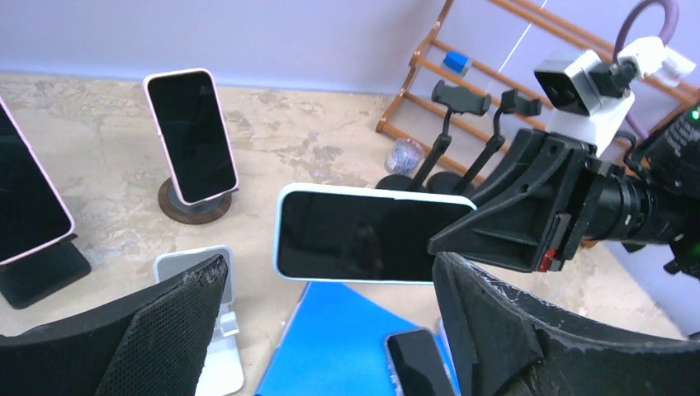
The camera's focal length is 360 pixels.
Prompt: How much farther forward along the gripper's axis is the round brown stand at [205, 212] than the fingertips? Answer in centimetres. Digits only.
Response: 22.5

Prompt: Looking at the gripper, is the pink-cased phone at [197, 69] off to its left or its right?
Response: left

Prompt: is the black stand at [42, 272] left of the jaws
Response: yep

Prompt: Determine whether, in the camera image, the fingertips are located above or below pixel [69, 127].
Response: below

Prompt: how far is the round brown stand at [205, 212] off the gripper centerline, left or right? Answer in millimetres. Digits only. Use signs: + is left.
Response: 191

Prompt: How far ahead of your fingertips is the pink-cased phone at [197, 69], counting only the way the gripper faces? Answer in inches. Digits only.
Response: 11.5

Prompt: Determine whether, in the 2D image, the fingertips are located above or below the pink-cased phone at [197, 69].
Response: below

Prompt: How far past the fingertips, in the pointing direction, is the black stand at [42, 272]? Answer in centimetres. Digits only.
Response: 11.0

